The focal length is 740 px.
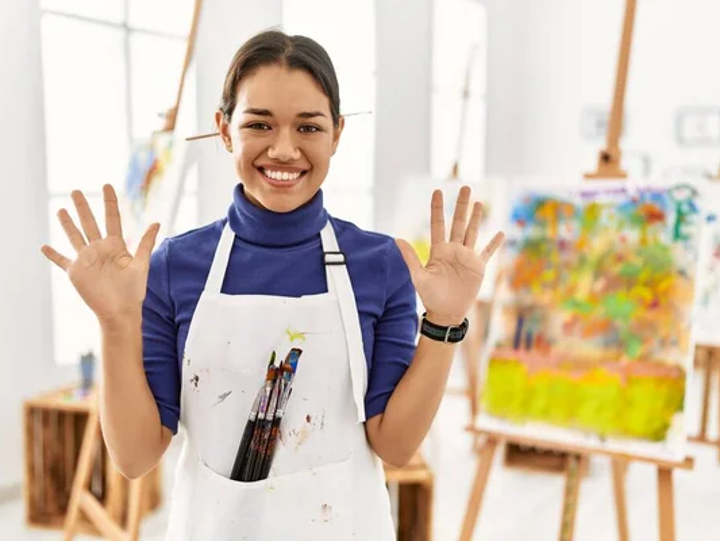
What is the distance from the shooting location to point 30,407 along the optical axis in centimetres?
267

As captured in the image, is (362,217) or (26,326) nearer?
(26,326)

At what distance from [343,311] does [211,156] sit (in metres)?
1.16

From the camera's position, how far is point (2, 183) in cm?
265

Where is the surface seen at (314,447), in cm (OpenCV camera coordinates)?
(-7, 26, 108)

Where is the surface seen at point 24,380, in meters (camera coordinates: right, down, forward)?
(-1.27, 0.42, 2.82)

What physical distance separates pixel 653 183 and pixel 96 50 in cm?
202

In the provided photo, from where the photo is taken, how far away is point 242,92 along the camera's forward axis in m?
1.03

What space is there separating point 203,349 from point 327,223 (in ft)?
0.85

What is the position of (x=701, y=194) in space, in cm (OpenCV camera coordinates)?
(91, -20, 194)

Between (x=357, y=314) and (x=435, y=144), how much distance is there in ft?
12.9

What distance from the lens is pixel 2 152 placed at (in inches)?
104

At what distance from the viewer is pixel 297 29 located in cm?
184

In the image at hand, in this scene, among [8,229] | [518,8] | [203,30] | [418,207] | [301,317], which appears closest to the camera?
[301,317]

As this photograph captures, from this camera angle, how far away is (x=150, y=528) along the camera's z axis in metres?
2.64

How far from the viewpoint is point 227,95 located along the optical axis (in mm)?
1062

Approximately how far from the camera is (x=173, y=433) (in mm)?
1084

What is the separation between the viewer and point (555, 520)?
2.81 metres

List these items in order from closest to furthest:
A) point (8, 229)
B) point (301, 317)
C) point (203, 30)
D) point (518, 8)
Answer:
point (301, 317) < point (203, 30) < point (8, 229) < point (518, 8)

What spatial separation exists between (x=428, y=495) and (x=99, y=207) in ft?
5.80

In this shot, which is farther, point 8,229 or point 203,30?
point 8,229

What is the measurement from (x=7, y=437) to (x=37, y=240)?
0.75 meters

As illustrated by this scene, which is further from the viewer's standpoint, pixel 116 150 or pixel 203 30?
pixel 116 150
